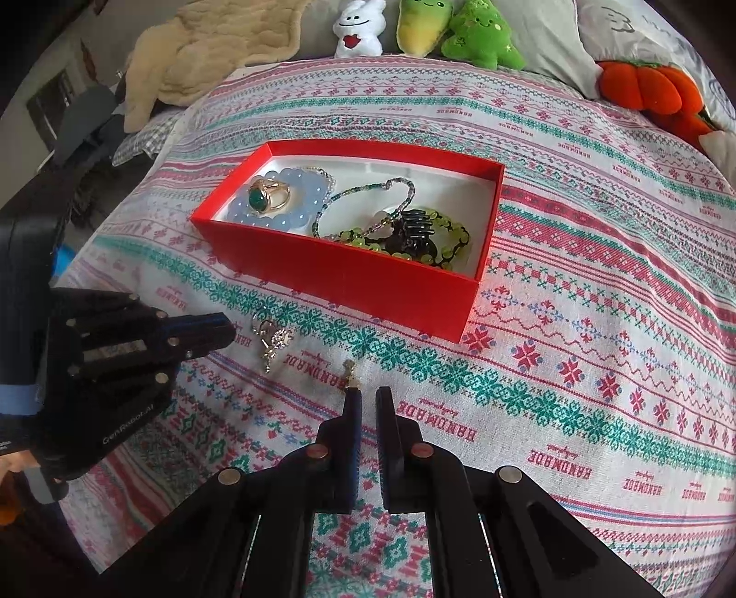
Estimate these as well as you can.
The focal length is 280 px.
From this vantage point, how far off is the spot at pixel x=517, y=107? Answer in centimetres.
23.5cm.

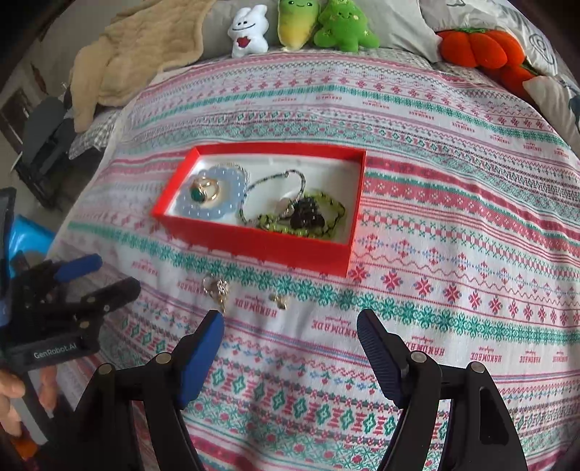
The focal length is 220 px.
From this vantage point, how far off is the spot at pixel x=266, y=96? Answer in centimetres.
31.4cm.

